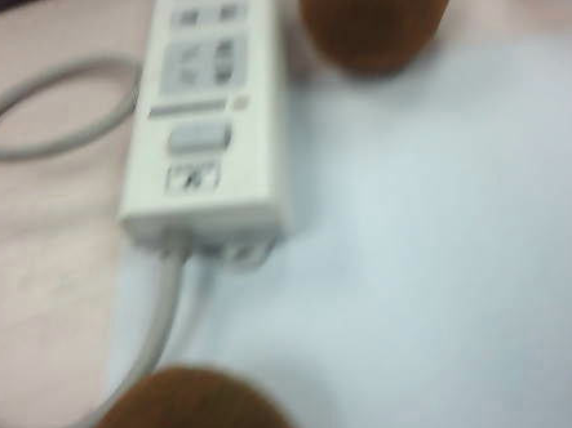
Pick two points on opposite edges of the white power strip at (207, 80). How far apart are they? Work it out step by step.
True size ~ 5.7 cm
Edge pixels: (144, 70), (282, 92)
Size in the image = sqrt((282 - 144)**2 + (92 - 70)**2) = 140 px
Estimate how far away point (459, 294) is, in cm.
19.9
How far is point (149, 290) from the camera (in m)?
0.22
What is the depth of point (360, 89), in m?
0.26
